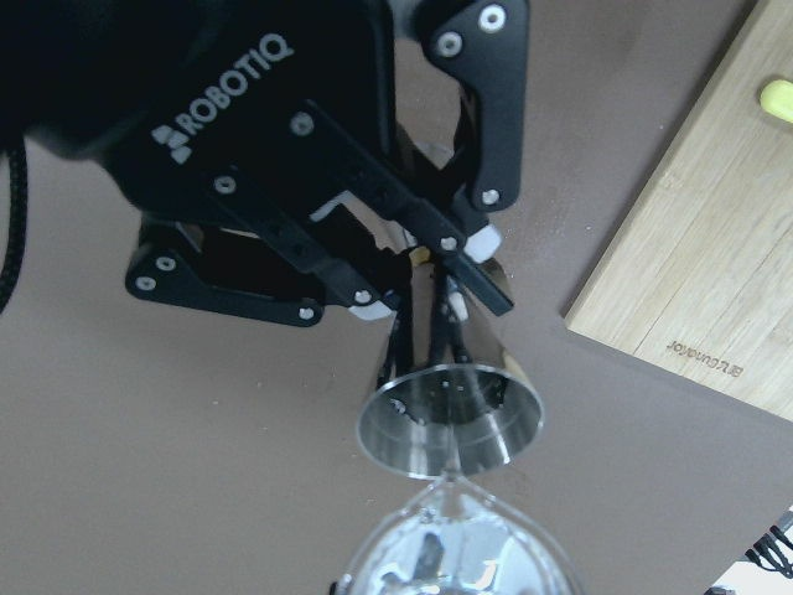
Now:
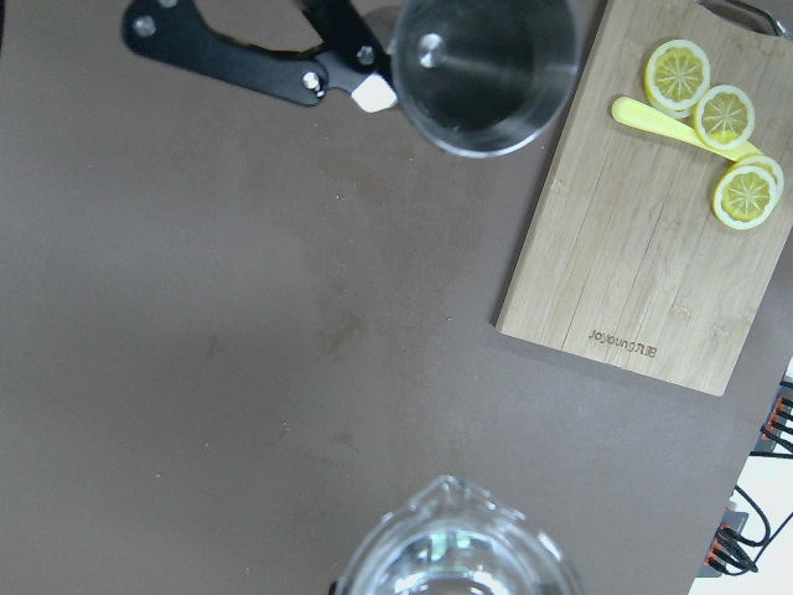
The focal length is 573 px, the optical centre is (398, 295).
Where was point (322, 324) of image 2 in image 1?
hidden
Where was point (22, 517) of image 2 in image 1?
[94, 419]
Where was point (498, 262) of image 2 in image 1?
[581, 252]
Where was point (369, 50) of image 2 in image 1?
moved
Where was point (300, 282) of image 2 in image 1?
hidden
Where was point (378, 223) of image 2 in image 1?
hidden
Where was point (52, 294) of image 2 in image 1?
[114, 228]
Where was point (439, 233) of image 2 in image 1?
[518, 214]
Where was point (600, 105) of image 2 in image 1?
[747, 87]
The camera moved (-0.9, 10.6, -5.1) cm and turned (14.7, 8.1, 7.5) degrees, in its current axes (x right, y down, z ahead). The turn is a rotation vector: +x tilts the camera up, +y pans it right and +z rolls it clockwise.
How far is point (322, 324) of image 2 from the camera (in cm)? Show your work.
Match in image 1: hidden, so can't triangulate
Depth ≈ 54.2 cm
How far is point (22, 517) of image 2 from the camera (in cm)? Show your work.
Match in image 1: (94, 419)
Lens distortion: small
Without the rotation = (94, 419) rotated by (-14.7, -8.1, -7.5) degrees = (-28, 663)
Shift in y = 663 - 517 = 146 px
Pixels from centre = 663 - 295 = 368 px
Depth = (focal length * move down - pixels from centre * move ahead) / shift = (573 * 10.6 - 368 * (-5.1)) / 146 = (6073.8 - (-1876.8)) / 146 = 7950.6 / 146 = 54.5 cm
